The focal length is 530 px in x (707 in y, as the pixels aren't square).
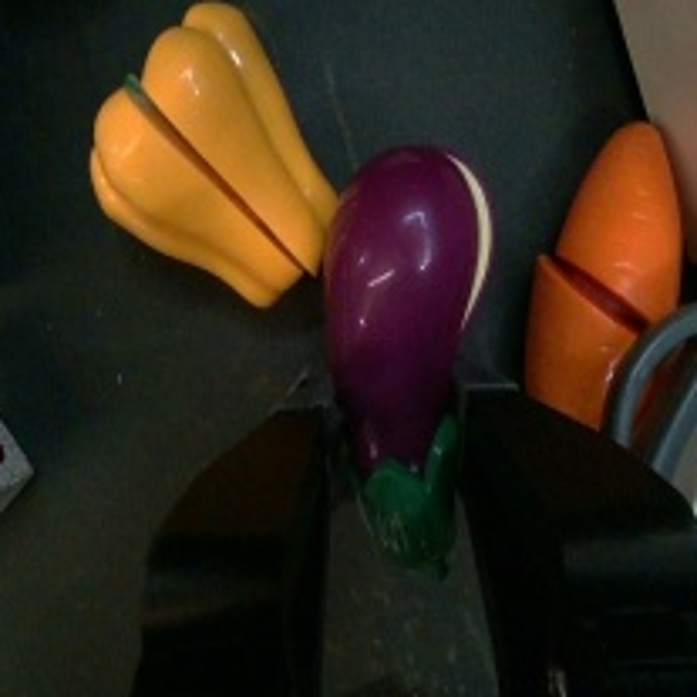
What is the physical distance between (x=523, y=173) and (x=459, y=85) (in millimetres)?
33

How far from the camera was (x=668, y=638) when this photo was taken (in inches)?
2.74

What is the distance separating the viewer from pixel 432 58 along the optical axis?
0.614ft

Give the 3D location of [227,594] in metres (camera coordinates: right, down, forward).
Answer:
(-0.016, 0.024, 0.072)

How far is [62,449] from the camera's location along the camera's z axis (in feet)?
0.596

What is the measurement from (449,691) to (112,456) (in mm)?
129

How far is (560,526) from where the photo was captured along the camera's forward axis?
0.241 feet

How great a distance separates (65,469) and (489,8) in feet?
0.632

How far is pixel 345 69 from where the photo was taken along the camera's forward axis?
0.609 ft

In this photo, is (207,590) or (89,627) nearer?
(207,590)

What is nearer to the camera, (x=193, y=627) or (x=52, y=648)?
(x=193, y=627)

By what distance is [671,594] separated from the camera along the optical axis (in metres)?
0.071

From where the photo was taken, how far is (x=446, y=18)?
7.37 inches

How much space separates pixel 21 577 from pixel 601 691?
7.26 inches

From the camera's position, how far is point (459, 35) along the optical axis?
18.7cm

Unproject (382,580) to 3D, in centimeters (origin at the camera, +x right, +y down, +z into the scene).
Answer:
(1.2, 5.9, 18.2)

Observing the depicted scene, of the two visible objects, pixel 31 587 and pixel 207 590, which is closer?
pixel 207 590

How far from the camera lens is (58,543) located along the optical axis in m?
0.182

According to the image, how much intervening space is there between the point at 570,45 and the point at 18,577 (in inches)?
9.42

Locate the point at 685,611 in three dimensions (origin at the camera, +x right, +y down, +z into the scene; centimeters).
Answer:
(4.6, 2.7, 7.1)

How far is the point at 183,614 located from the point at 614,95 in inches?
7.63
